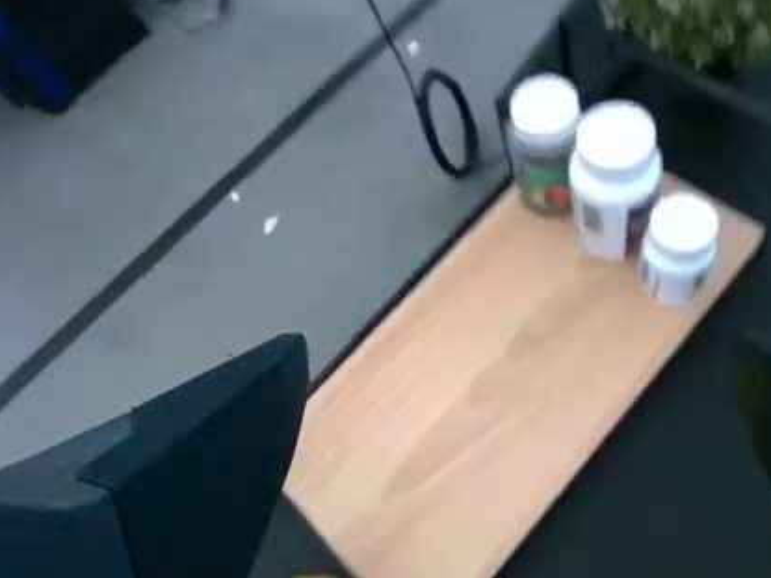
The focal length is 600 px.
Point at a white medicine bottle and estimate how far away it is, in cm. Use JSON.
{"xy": [615, 171], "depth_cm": 40.0}
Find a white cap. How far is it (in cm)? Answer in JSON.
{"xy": [682, 229], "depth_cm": 40.3}
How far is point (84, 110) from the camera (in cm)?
208.0
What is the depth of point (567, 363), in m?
0.465
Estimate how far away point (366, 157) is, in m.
1.736
